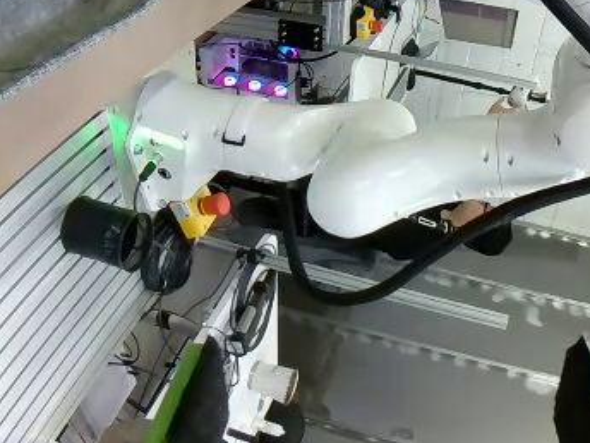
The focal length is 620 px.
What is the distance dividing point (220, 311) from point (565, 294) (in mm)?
2965

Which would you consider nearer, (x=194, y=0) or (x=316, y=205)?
(x=194, y=0)

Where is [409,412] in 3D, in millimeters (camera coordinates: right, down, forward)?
(569, 982, 3047)

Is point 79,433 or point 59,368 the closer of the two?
point 59,368

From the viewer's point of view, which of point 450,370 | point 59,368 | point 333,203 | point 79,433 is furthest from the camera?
point 450,370

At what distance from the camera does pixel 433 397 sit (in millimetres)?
3103

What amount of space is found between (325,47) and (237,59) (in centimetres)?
49.9

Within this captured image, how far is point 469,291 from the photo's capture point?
3.585m

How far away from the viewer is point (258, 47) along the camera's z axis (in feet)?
7.627

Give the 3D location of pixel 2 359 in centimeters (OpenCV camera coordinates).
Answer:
(-37.9, 17.7, 72.9)

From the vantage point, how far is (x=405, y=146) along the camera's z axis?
72.7 centimetres

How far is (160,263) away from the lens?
1038 mm

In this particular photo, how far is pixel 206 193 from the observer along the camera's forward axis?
1.052 m

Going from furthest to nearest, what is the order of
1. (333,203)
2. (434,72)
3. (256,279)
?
(434,72), (256,279), (333,203)

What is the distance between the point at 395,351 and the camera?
3.311 m

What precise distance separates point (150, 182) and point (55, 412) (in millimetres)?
379

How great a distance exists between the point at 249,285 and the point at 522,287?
2767mm

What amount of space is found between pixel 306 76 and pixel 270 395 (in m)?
1.226

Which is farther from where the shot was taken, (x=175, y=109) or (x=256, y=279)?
(x=256, y=279)

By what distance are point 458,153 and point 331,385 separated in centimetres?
268.0

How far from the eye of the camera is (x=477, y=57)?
3.201 meters

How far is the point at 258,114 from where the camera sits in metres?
0.859

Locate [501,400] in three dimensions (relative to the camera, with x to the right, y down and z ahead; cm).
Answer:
(106.7, 94.9, 304.7)
